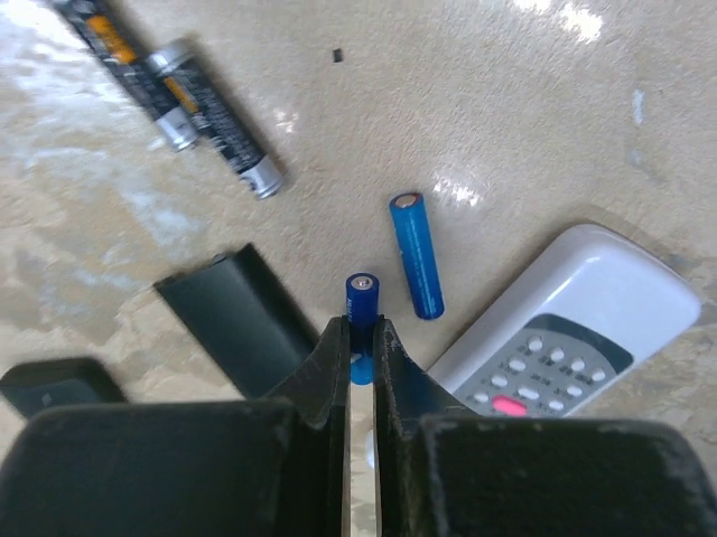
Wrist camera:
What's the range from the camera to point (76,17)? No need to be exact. Roughly 4 inches.
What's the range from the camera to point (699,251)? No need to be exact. Roughly 6 inches.
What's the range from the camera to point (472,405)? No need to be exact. Roughly 6 inches.
